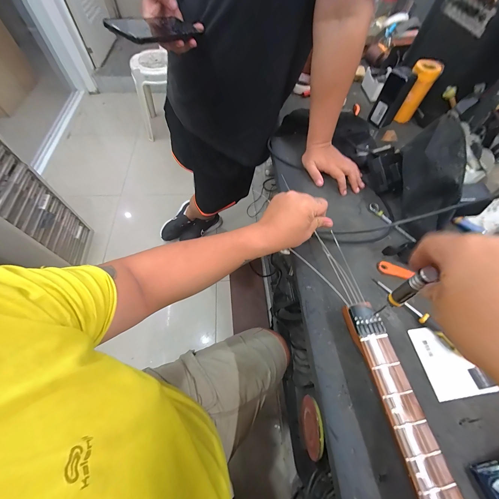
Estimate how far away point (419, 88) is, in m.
0.606
